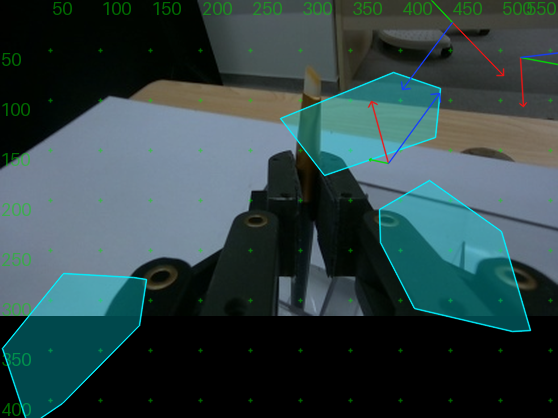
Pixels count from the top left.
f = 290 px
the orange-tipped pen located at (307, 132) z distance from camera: 9.6cm
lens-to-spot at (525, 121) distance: 29.6cm
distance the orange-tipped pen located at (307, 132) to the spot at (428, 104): 136.3cm
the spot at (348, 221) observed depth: 7.8cm
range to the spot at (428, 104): 126.8cm
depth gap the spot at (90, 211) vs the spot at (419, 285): 24.1cm
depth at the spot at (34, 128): 105.0cm
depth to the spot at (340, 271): 8.2cm
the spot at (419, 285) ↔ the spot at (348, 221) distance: 2.9cm
